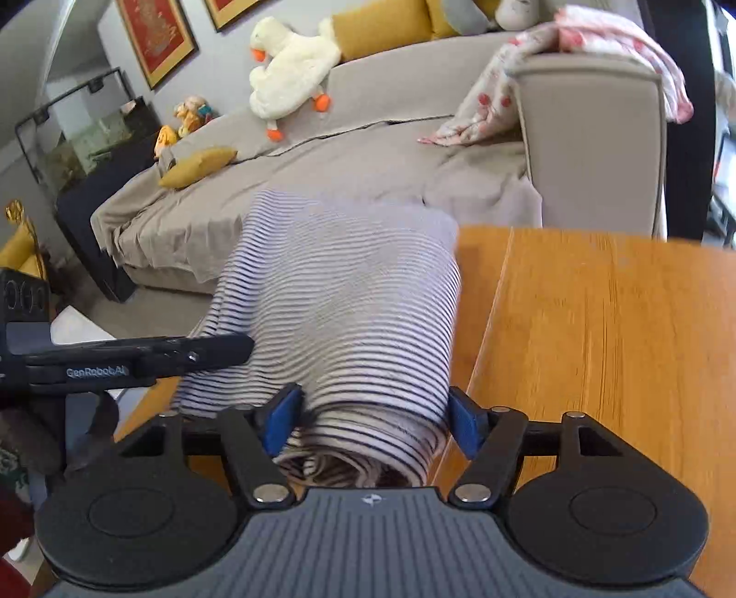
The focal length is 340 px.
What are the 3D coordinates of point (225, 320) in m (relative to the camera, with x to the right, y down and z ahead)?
(-0.084, 0.005, 0.186)

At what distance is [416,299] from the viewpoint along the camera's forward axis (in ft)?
0.477

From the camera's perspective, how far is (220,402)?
0.516 feet

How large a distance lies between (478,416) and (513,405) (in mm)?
79

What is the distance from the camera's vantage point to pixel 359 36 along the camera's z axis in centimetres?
101.7

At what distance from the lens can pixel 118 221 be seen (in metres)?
1.642

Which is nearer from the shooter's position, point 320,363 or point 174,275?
point 320,363

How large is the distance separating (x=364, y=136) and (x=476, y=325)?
101.6 centimetres

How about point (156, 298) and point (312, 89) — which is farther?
point (156, 298)

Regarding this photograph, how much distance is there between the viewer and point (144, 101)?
1852mm

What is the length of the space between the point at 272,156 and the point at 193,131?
2.876 ft

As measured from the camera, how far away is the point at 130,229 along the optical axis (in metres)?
1.592

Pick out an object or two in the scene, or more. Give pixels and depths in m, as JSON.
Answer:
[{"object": "duck plush", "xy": [290, 55], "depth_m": 1.169}]

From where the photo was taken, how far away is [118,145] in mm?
1886

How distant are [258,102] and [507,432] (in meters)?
1.614

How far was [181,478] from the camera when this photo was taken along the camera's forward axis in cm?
5.4

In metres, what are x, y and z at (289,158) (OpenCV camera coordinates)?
(-0.314, -0.584, 1.188)

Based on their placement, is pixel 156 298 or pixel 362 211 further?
pixel 156 298
